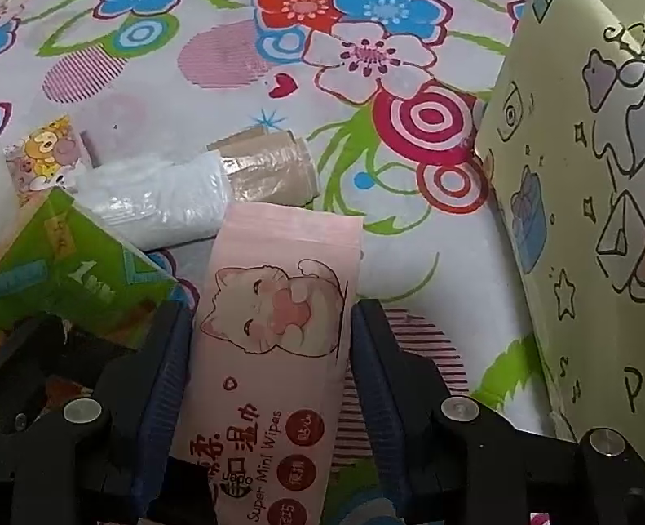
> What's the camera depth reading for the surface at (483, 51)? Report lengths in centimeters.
Roughly 24.1 centimetres.
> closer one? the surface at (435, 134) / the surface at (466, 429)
The surface at (466, 429) is closest.
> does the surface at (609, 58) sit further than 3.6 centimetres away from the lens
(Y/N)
Y
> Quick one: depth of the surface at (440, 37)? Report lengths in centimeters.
Its depth is about 24.8 centimetres.
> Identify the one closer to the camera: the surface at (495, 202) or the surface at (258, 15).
That's the surface at (495, 202).
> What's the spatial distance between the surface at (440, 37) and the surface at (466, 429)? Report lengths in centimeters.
It comes to 22.8 centimetres.
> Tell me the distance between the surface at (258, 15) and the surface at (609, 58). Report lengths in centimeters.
Around 22.7 centimetres.
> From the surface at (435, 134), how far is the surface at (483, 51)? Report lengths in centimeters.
Roughly 7.5 centimetres in a straight line.
